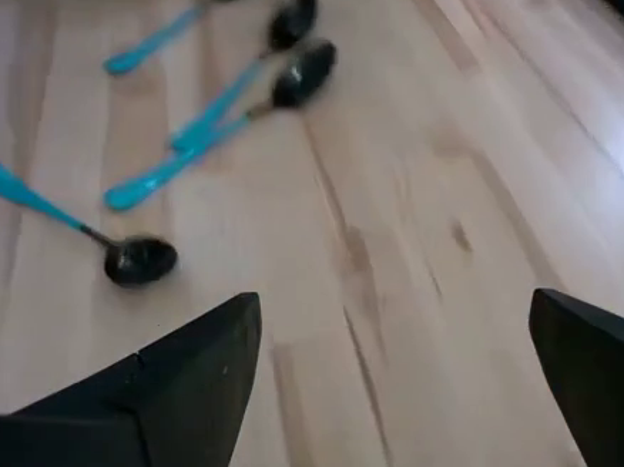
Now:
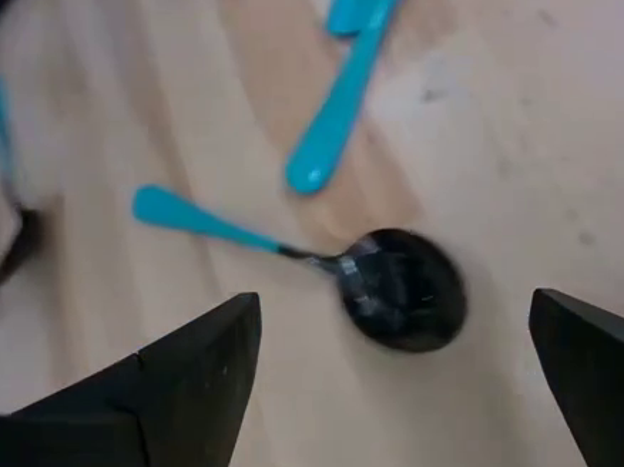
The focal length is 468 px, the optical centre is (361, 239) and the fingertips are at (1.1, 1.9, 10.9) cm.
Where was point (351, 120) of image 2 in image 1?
[157, 186]
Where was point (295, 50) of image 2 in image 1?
[146, 141]
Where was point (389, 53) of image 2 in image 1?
[195, 166]
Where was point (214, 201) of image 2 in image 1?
[44, 190]
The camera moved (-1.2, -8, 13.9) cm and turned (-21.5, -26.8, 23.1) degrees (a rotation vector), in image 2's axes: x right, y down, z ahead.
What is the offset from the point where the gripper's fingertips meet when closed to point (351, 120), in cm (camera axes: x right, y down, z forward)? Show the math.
Same point in image 1: (157, 186)
Lens distortion: small
With the camera's turn undone = (157, 186) rotated by (21.5, 26.8, -23.1) degrees = (337, 52)
Parallax in y = 52 - 120 = -68 px
Pixels from centre = 52 - 239 = -187 px
Depth = (focal length * move down - pixels from centre * move ahead) / parallax = (468 * (-8) - (-187) * 13.9) / (-68) = (-3744 - (-2599.3)) / (-68) = -1144.7 / (-68) = 16.8 cm
Right of the camera = (x - centre x) * depth / focal length = (351 - 361) * 16.8 / 468 = -0.4 cm
Down from the camera = (y - centre y) * depth / focal length = (120 - 239) * 16.8 / 468 = -4.3 cm
From the fingertips = (right, down, depth) - fingertips = (-0.4, -4.3, 16.8) - (1.1, 1.9, 10.9) = (-1.5, -6.2, 5.9) cm
If I closed now, would that point be between the fingertips? no
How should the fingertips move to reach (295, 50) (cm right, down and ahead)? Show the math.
Same point in image 1: (146, 141)
Lens distortion: small
With the camera's turn undone = (146, 141) rotated by (21.5, 26.8, -23.1) degrees = (308, 15)
Parallax in y = 15 - 50 = -35 px
Pixels from centre = 15 - 239 = -224 px
Depth = (focal length * move down - pixels from centre * move ahead) / parallax = (468 * (-8) - (-224) * 13.9) / (-35) = (-3744 - (-3113.6)) / (-35) = -630.4 / (-35) = 18.0 cm
Right of the camera = (x - centre x) * depth / focal length = (295 - 361) * 18.0 / 468 = -2.5 cm
Down from the camera = (y - centre y) * depth / focal length = (50 - 239) * 18.0 / 468 = -7.3 cm
From the fingertips = (right, down, depth) - fingertips = (-2.5, -7.3, 18.0) - (1.1, 1.9, 10.9) = (-3.6, -9.2, 7.1) cm
If I closed now, would that point be between the fingertips? no
